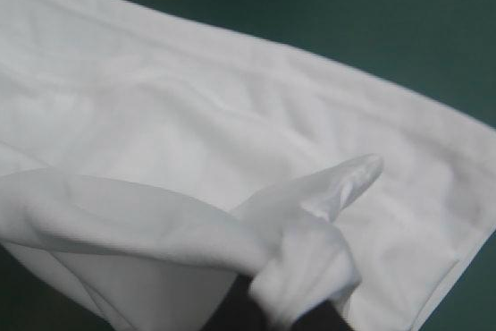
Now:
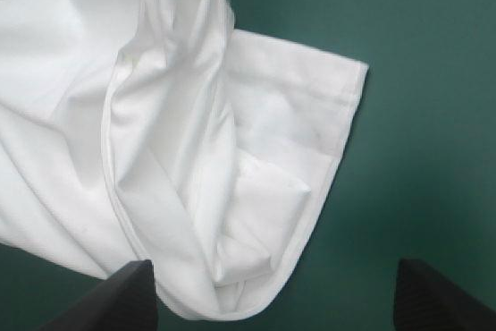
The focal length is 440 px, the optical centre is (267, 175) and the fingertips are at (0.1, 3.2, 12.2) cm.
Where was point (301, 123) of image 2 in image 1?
[464, 195]
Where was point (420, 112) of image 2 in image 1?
out of view
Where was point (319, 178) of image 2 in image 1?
[465, 250]
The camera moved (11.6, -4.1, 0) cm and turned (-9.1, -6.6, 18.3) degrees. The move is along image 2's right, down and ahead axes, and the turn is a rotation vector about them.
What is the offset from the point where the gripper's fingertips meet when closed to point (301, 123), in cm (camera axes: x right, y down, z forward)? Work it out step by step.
In image 1: (464, 195)
Lens distortion: small
Without the rotation = (464, 195) rotated by (9.1, 6.6, -18.3) degrees = (516, 48)
Shift in x = 516 - 301 = 215 px
Pixels from centre = 516 - 267 = 249 px
Depth = (focal length * move right - pixels from centre * move ahead) / shift = (440 * 11.6 - 249 * 0) / 215 = (5104 - 0) / 215 = 5104 / 215 = 23.7 cm
Right of the camera = (x - centre x) * depth / focal length = (301 - 267) * 23.7 / 440 = 1.8 cm
Down from the camera = (y - centre y) * depth / focal length = (123 - 175) * 23.7 / 440 = -2.8 cm
From the fingertips = (right, down, depth) - fingertips = (1.8, -2.8, 23.7) - (0.1, 3.2, 12.2) = (1.7, -6.0, 11.5) cm
Is that point where the fingertips would close? no
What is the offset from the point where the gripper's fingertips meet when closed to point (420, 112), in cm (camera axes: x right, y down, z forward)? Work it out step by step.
In image 1: out of view, so can't triangulate
Depth by eye ≈ 22.0 cm
Right of the camera = (x - centre x) * depth / focal length = (420 - 267) * 22.0 / 440 = 7.7 cm
Down from the camera = (y - centre y) * depth / focal length = (112 - 175) * 22.0 / 440 = -3.1 cm
From the fingertips = (right, down, depth) - fingertips = (7.7, -3.1, 22.0) - (0.1, 3.2, 12.2) = (7.6, -6.3, 9.8) cm
Is that point where the fingertips would close? no
